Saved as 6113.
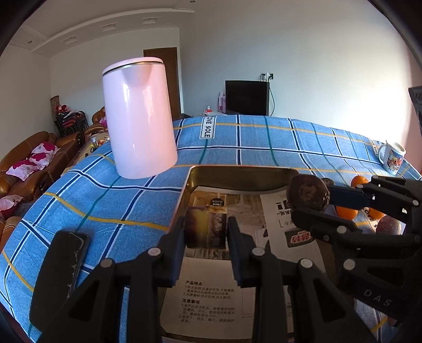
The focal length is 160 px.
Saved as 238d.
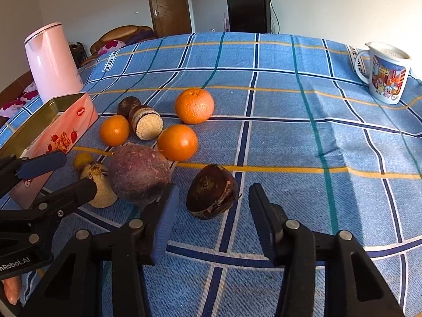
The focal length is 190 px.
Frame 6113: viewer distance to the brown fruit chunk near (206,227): 10.3 cm.
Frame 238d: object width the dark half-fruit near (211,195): 3.9 cm.
